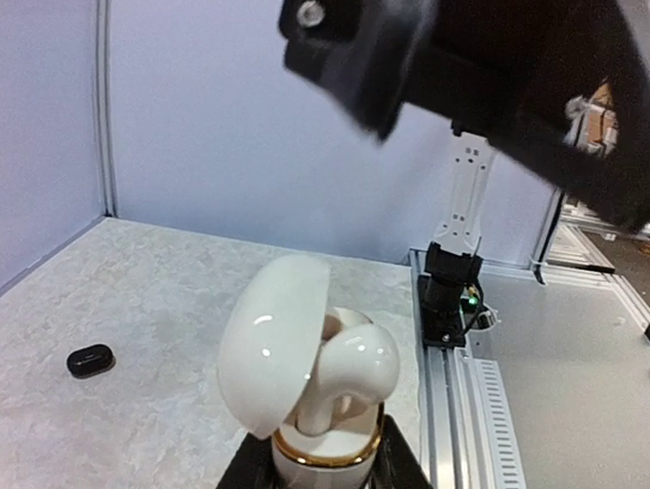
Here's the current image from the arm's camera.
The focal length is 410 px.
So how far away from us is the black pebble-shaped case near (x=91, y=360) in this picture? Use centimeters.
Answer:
About 46.3 centimeters.
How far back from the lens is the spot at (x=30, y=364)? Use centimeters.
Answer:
Around 44.9 centimeters.
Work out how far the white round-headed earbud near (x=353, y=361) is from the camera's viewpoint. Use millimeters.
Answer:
63 millimeters or so.
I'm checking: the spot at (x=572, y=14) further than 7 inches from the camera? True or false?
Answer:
False
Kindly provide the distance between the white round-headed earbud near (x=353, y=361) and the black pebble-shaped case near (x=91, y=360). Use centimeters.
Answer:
They're about 52.4 centimeters apart.
